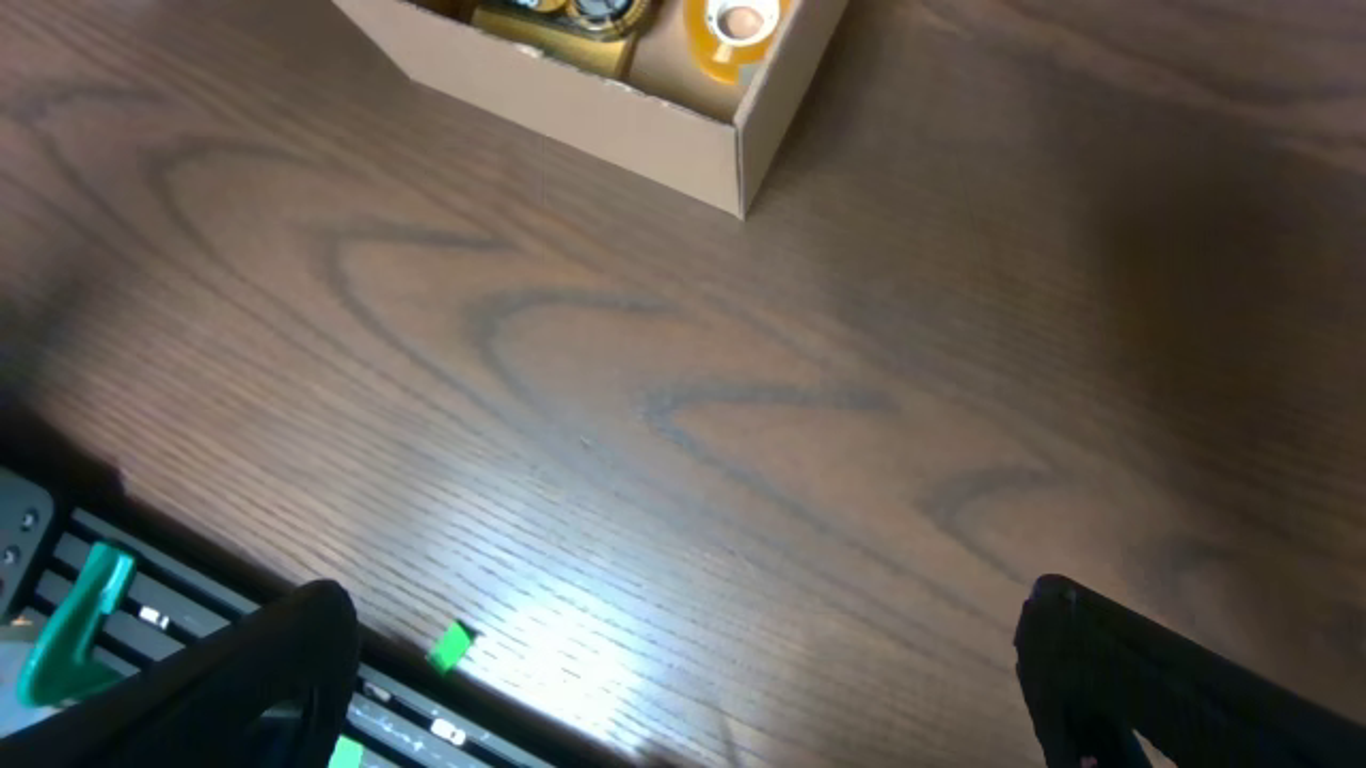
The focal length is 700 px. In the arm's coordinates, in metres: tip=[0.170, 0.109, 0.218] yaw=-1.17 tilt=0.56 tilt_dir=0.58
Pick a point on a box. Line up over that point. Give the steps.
Box: at (699, 146)
Going straight down, the gripper lands at: (731, 516)
Gap right in the image ≈ -0.009 m
Gap up in the image ≈ 0.145 m
Image right, in the arm's axes = (cos(yaw), sin(yaw)) = (cos(-1.17), sin(-1.17)) = (0.390, -0.921)
Image up, in the arm's axes = (-sin(yaw), cos(yaw)) = (0.921, 0.390)
Move = gap right × image right + gap up × image up = -0.009 × (0.390, -0.921) + 0.145 × (0.921, 0.390) = (0.130, 0.065) m
Goal = tip + move = (0.170, 0.109) + (0.130, 0.065) = (0.300, 0.174) m
Distance to move = √(0.130² + 0.065²) = 0.145 m
Lined up to begin with (within 0.02 m)? 0.145 ≥ 0.02, so no
